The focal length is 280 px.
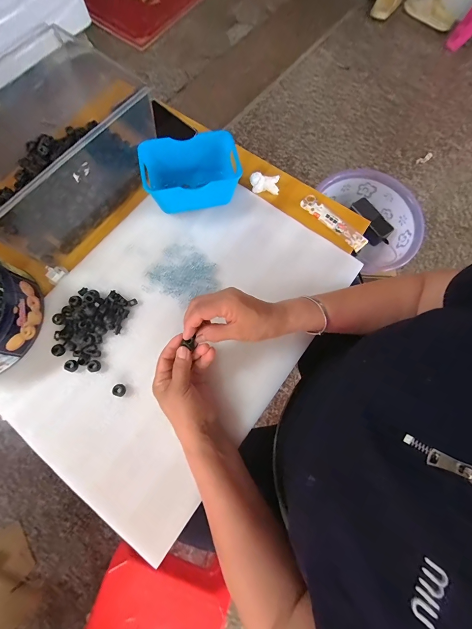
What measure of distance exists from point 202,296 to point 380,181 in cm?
69.2

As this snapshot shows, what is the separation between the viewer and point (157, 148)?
441mm

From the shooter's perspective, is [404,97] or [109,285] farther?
[404,97]

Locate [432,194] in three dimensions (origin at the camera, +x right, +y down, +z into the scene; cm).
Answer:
(79.0, -48.0, 110.5)

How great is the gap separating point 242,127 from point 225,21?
0.618 m

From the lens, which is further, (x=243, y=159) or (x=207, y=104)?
(x=207, y=104)

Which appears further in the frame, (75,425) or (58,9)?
(58,9)

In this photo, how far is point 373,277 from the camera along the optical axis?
2.550 feet

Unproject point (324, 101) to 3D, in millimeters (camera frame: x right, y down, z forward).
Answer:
(378, -910, 1179)

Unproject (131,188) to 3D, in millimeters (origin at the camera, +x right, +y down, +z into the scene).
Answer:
(-181, -216, 474)

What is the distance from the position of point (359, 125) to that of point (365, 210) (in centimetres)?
67.3

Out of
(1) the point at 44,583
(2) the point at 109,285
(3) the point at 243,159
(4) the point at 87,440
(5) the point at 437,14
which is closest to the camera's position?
(4) the point at 87,440

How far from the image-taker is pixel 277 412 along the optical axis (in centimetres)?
87.9

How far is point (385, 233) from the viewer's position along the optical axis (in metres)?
0.771

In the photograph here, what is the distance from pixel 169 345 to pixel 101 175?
32.2 centimetres

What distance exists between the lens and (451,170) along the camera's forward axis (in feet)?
3.648

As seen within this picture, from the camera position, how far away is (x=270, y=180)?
49.9 cm

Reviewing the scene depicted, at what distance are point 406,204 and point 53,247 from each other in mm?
833

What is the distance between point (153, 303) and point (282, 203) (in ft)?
0.957

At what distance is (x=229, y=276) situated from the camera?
451 millimetres

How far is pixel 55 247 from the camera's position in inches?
17.86

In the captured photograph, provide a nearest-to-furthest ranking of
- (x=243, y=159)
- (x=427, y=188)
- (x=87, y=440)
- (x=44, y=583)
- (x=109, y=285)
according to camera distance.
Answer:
(x=87, y=440), (x=109, y=285), (x=243, y=159), (x=44, y=583), (x=427, y=188)

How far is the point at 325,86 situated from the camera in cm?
119.6
